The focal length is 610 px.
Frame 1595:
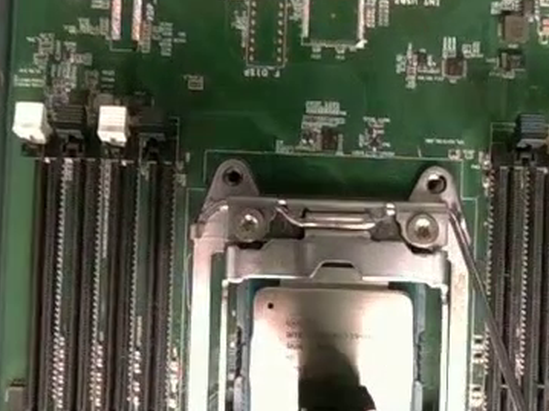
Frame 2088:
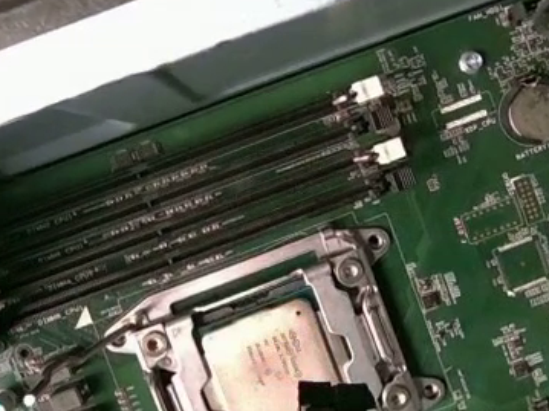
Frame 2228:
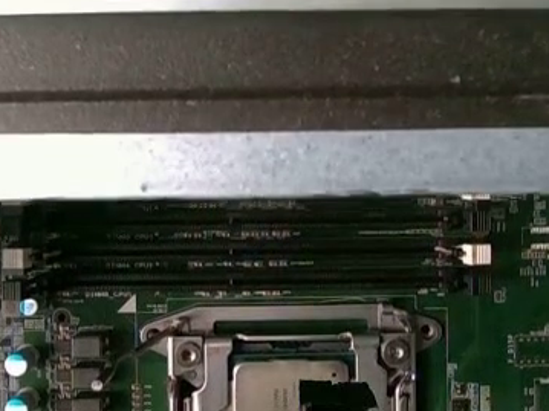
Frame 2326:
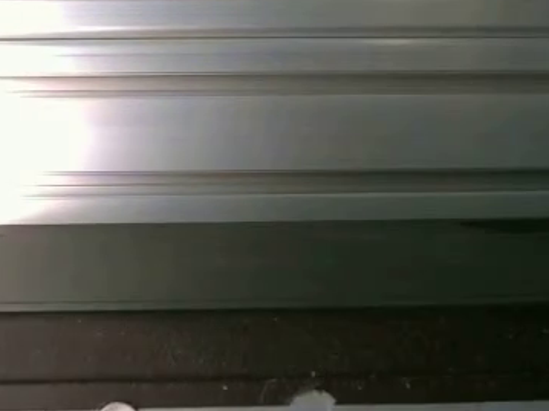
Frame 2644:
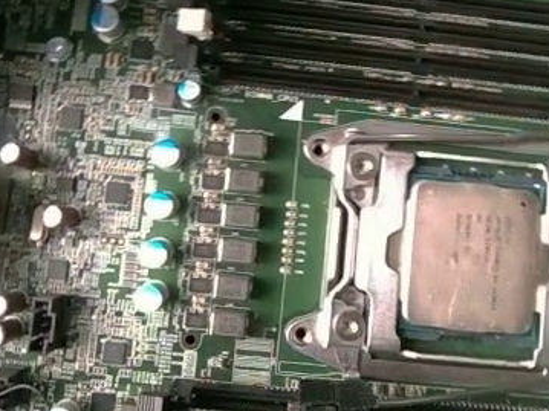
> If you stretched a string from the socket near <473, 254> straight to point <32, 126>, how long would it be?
13.5 cm
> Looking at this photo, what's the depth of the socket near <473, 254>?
17.5 cm
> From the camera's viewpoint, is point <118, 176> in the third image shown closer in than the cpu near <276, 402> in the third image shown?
yes
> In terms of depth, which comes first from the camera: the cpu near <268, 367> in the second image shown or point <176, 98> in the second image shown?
point <176, 98> in the second image shown
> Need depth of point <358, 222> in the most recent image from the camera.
17.7 cm
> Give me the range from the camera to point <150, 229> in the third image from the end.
21.0 cm
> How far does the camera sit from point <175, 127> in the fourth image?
25.2 cm
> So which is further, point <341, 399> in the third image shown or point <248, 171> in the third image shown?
point <341, 399> in the third image shown
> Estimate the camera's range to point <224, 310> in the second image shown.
20.8 cm
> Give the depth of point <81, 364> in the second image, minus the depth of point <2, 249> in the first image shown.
4.7 cm
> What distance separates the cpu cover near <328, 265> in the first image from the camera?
16.2 cm
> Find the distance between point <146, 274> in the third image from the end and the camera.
21.1 cm
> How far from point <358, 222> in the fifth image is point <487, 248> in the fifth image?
3.8 cm
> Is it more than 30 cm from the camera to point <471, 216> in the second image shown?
no
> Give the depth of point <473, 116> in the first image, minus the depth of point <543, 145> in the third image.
10.6 cm
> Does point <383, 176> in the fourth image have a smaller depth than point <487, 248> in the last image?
no
